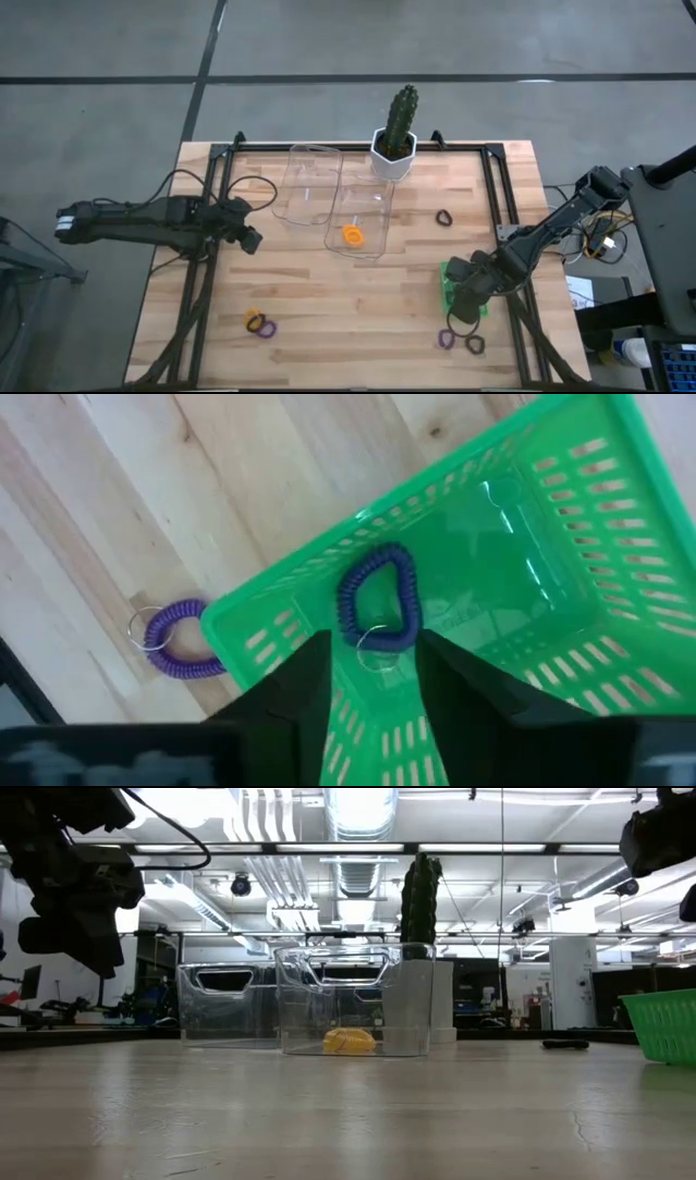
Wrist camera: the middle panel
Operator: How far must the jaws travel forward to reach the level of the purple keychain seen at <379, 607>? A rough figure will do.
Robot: 0.07 meters along the approach axis.
